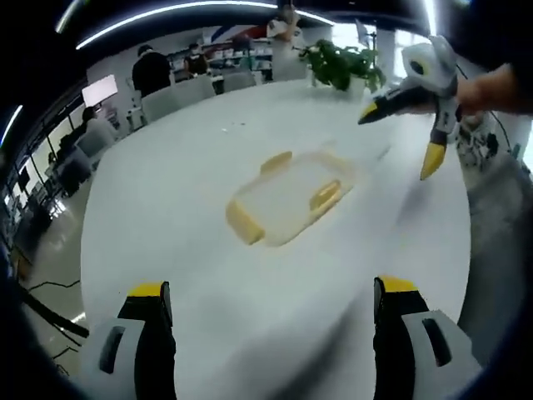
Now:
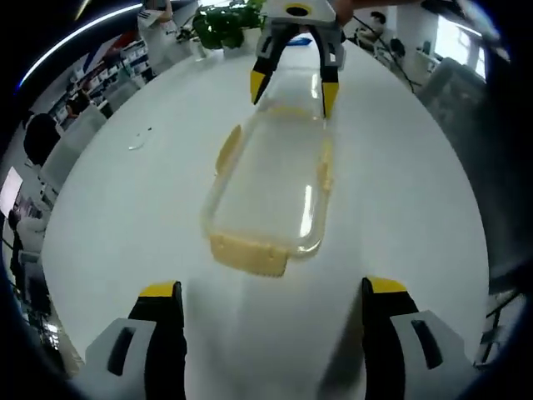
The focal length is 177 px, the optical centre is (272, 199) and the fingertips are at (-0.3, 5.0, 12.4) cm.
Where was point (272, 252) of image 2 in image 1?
[253, 225]
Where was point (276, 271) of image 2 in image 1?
[249, 239]
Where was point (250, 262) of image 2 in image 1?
[239, 225]
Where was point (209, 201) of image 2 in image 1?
[243, 187]
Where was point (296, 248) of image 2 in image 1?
[271, 235]
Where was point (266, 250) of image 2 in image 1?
[250, 222]
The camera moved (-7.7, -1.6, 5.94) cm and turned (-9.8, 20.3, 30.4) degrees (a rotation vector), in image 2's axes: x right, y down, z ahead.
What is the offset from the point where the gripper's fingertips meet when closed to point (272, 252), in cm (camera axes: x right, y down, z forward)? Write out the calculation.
Match in image 1: (253, 225)
Lens distortion: small
Without the rotation = (253, 225) rotated by (9.8, -20.3, -30.4) degrees = (198, 220)
Disparity in x = 198 − 272 = -74 px
Pixels from centre = 198 − 272 = -74 px
Depth = (focal length × move right − pixels from centre × move ahead) / disparity = (177 × (-7.7) − (-74) × 5.94) / (-74) = (-1362.9 − (-439.56)) / (-74) = -923.34 / (-74) = 12.5 cm
Right of the camera = (x − centre x) × depth / focal length = (272 − 272) × 12.5 / 177 = 0.0 cm
Down from the camera = (y − centre y) × depth / focal length = (252 − 199) × 12.5 / 177 = 3.7 cm
From the fingertips = (right, down, depth) − fingertips = (0.0, 3.7, 12.5) − (-0.3, 5.0, 12.4) = (0.3, -1.3, 0.1) cm
Between the fingers? maybe
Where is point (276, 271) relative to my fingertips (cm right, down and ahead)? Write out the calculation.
Match in image 1: (249, 239)
Lens distortion: small
Without the rotation = (249, 239) rotated by (9.8, -20.3, -30.4) degrees = (202, 235)
Disparity in x = 202 − 276 = -74 px
Pixels from centre = 202 − 272 = -70 px
Depth = (focal length × move right − pixels from centre × move ahead) / disparity = (177 × (-7.7) − (-70) × 5.94) / (-74) = (-1362.9 − (-415.8)) / (-74) = -947.1 / (-74) = 12.8 cm
Right of the camera ≈ 0.3 cm
Down from the camera ≈ 5.5 cm
From the fingertips = (right, down, depth) − fingertips = (0.3, 5.5, 12.8) − (-0.3, 5.0, 12.4) = (0.6, 0.5, 0.4) cm
Between the fingers? yes
